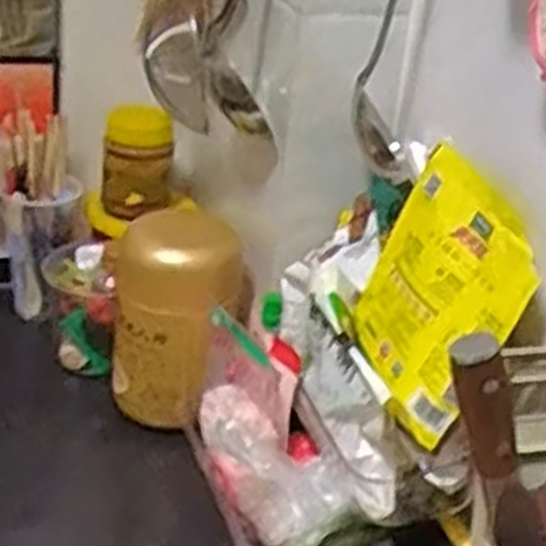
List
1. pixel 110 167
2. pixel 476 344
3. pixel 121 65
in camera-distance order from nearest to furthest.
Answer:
pixel 476 344 < pixel 110 167 < pixel 121 65

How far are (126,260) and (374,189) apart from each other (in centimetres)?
22.7

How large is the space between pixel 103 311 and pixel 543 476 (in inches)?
17.80

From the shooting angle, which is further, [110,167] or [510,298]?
[110,167]

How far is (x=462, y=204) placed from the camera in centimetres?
70.6

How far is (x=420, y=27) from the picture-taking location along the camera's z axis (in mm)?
845

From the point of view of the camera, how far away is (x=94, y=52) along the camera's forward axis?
1098 mm

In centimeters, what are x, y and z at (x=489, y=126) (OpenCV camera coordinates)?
(16.5, -11.1, 76.3)

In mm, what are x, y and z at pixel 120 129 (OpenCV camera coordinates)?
(-152, -143, 1012)

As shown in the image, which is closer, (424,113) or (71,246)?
(424,113)

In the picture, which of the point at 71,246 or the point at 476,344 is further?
the point at 71,246

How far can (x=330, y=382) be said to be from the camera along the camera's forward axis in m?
0.747

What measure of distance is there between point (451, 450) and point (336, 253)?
0.186 meters

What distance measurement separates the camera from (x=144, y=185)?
102.7 cm

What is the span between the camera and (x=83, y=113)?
1.089 meters

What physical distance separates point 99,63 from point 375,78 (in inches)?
15.12

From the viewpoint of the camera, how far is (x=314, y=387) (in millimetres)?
773

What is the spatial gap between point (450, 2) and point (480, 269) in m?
0.246

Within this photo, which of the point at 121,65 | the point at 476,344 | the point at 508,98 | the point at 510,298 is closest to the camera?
the point at 476,344

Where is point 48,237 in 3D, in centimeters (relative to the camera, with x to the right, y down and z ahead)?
(-22.4, -3.6, 102.6)

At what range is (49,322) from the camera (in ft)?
3.523

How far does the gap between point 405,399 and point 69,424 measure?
38.1 centimetres

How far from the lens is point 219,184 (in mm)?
1075
